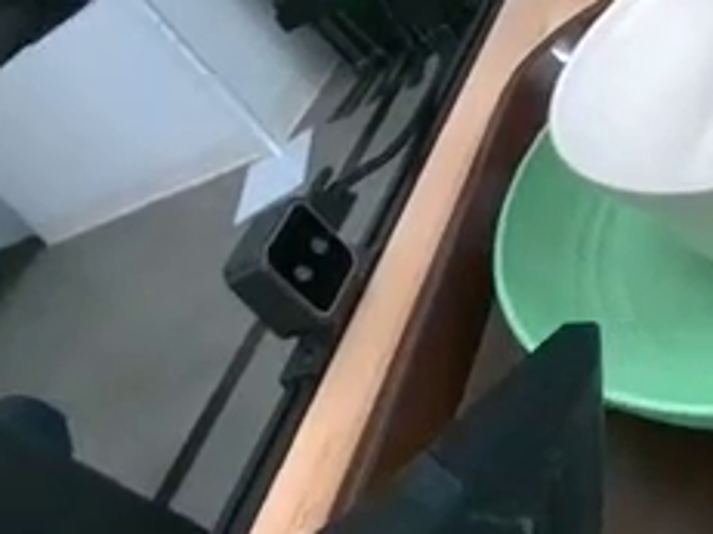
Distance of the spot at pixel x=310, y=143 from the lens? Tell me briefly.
That's 326 centimetres.
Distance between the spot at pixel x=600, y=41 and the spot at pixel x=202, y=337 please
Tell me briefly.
Just about 237 centimetres.
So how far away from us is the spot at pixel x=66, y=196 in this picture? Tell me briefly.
It's roughly 379 centimetres from the lens.
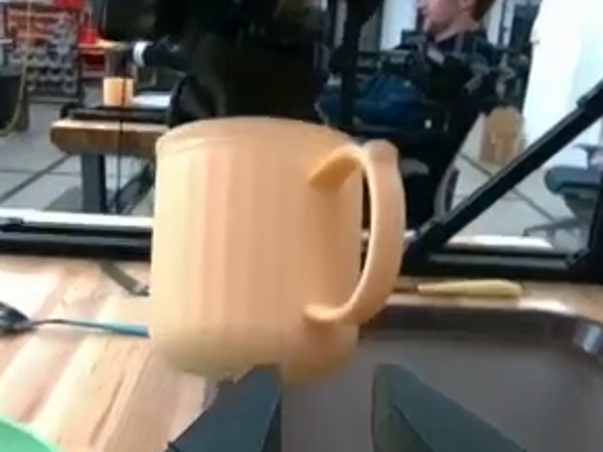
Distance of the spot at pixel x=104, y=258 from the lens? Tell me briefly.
That's 75 centimetres.
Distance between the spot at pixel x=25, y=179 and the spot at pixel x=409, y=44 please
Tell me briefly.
Just about 320 centimetres.
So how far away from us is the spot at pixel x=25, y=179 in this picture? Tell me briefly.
It's roughly 426 centimetres from the lens.
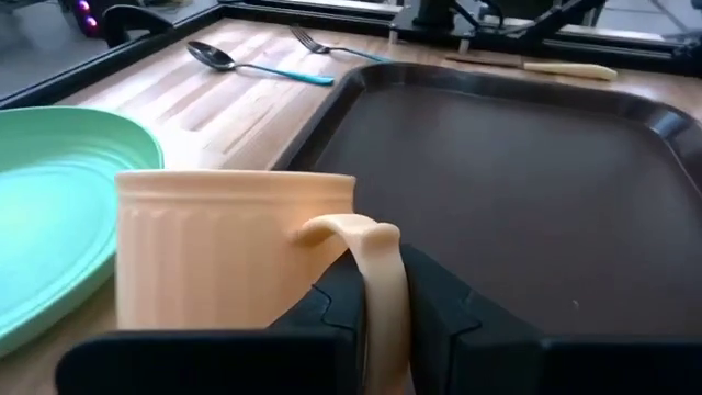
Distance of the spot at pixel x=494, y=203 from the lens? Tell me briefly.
That's 28 centimetres.
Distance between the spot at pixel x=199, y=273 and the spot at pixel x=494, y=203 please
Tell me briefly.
Just about 24 centimetres.
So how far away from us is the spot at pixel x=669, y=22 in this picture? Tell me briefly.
It's roughly 249 centimetres from the lens.
